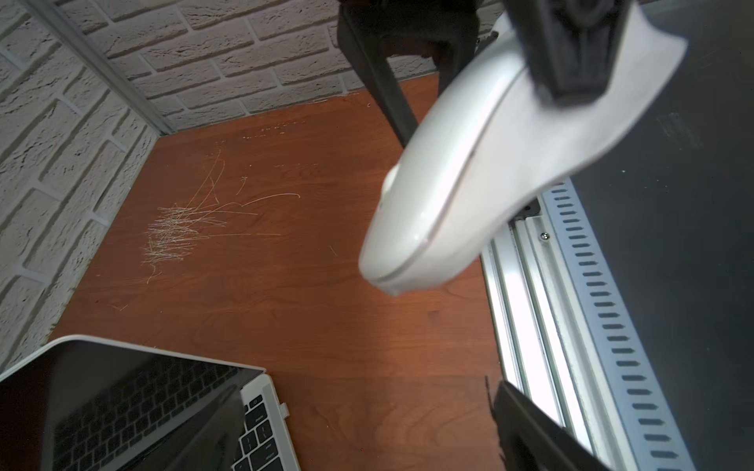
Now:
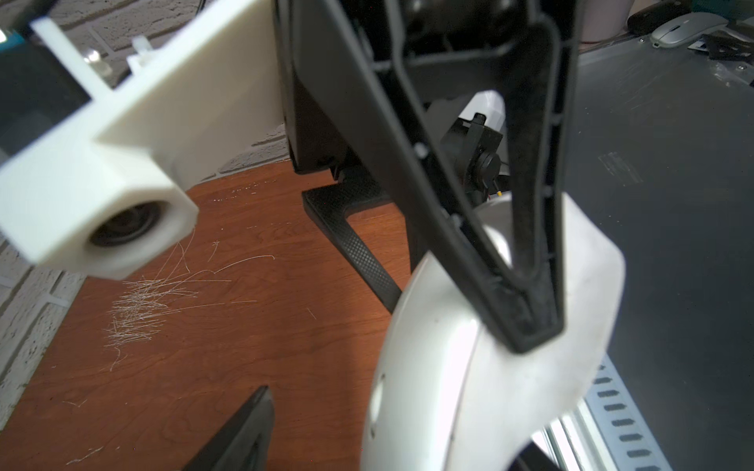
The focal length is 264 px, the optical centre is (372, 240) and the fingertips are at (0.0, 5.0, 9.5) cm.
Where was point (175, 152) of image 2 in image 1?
out of view
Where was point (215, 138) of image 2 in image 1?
out of view
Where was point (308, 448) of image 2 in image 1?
[323, 365]
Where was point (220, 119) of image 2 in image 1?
out of view
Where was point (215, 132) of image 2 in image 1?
out of view
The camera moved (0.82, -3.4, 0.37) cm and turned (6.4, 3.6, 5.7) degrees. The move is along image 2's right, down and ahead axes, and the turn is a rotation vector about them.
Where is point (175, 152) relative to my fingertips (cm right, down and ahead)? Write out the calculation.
In image 1: out of view, so can't triangulate
Estimated depth ≈ 7.7 cm
Right of the camera ≈ -5.7 cm
Down from the camera ≈ -2.4 cm
From the fingertips = (right, down, depth) - fingertips = (-5.7, -2.4, 7.7) - (0.0, 5.0, 9.5) = (-5.7, -7.4, -1.8) cm
Between the fingers? no
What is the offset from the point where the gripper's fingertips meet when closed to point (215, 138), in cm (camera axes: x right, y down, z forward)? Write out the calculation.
In image 1: out of view, so can't triangulate
Estimated depth ≈ 8.4 cm
Right of the camera ≈ -5.0 cm
Down from the camera ≈ -3.0 cm
From the fingertips = (right, down, depth) - fingertips = (-5.0, -3.0, 8.4) - (0.0, 5.0, 9.5) = (-5.0, -8.0, -1.1) cm
Between the fingers? no
